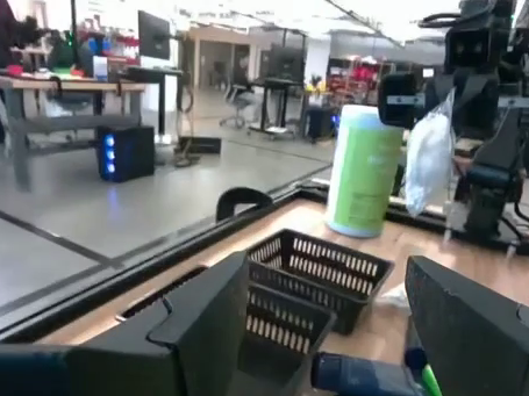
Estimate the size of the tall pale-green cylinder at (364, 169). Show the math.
Physical size ≈ 22.1 cm
Edges: (353, 236), (375, 107)
Apparent size = √((375 - 353)² + (236 - 107)²) = 131 px
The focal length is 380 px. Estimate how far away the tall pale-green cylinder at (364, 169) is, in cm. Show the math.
Depth = focal length × physical size / apparent size = 380 × 22.1 / 131 = 64.1 cm
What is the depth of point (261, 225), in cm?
66.3
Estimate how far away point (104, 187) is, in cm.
329.7
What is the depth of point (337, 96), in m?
5.058
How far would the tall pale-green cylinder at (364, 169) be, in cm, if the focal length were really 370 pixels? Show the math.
Depth = focal length × physical size / apparent size = 370 × 22.1 / 131 = 62.4 cm
